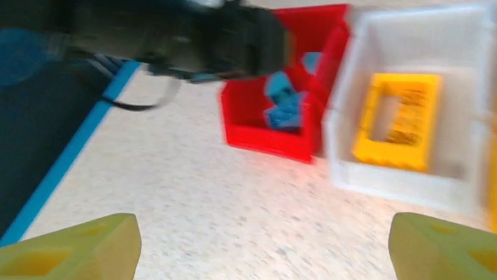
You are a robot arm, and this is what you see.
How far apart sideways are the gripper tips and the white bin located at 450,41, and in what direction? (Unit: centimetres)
18.9 cm right
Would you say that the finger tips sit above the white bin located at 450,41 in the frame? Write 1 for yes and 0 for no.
0
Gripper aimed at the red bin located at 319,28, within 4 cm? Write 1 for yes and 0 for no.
0
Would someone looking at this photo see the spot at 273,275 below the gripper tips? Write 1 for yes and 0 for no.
1
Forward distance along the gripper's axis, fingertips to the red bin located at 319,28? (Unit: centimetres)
roughly 34.6 cm
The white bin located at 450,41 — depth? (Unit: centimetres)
roughly 33.0 cm
